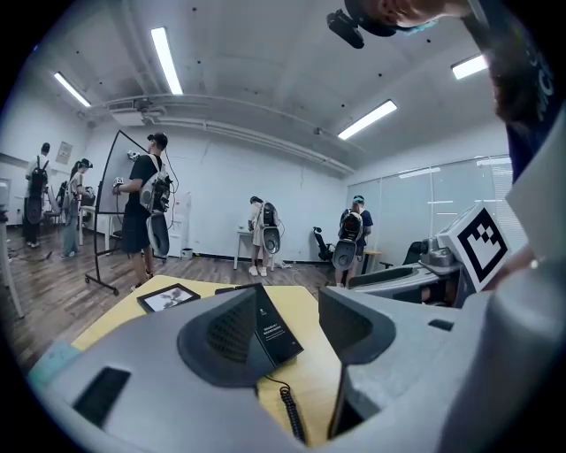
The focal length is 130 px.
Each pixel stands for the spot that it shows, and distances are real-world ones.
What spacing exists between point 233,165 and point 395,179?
3595mm

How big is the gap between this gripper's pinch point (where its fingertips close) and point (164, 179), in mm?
1558

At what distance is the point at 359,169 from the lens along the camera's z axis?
10.722 ft

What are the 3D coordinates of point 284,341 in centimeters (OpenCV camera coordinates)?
(0.0, 22.6, 21.1)

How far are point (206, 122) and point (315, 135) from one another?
2.544m

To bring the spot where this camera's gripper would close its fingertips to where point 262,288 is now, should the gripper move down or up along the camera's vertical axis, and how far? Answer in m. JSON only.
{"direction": "down", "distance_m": 0.109}

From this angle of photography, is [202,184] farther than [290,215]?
No

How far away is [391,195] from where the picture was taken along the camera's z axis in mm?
2368

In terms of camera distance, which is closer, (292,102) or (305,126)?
(292,102)

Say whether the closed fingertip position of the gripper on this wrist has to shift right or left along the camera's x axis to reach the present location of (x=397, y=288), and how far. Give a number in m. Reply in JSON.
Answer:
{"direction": "right", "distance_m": 0.095}

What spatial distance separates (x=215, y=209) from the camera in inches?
106.43

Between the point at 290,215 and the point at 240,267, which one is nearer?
the point at 240,267

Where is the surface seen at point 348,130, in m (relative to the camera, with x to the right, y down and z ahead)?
(1.192, -1.762, 2.062)

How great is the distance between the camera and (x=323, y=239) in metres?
3.564

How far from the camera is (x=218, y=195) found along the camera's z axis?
8.946 ft

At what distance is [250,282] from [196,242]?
158.1cm

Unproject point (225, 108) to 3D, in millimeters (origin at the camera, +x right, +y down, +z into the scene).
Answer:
(-1357, -2673, 2351)

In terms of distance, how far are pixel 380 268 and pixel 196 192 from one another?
164.24 inches

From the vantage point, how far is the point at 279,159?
3226 mm

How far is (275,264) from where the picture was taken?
2940 millimetres

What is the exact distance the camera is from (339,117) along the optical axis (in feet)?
8.262

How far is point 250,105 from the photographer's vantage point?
2.335m

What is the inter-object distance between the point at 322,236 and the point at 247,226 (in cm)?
199.0

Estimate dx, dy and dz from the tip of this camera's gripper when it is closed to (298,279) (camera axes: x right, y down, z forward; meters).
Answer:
(0.260, 0.973, 2.288)

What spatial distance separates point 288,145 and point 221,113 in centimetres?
176.5
